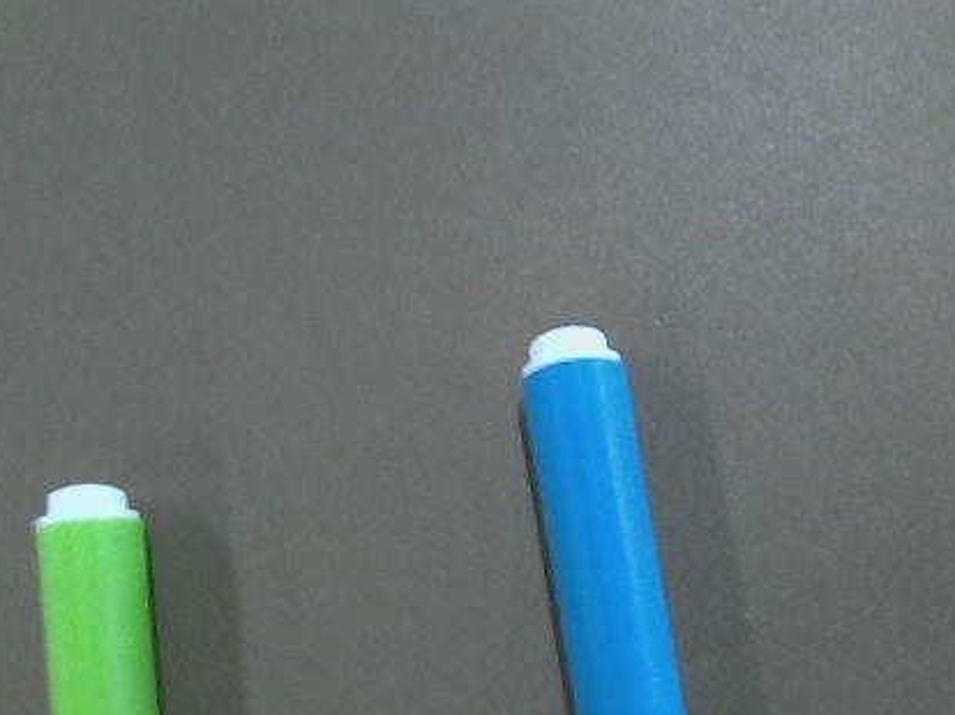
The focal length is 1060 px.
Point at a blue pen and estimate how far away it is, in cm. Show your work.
Position in the image: (575, 386)
Endpoints: (573, 691), (676, 674)
Size in pixels = √((676 - 573)² + (691 - 674)²) = 104 px
True size ≈ 1.5 cm
Depth = focal length · true size / size in pixels = 1060 · 1.5 / 104 = 15.3 cm
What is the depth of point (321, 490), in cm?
16.9
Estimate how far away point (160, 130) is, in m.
0.180
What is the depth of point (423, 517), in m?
0.167
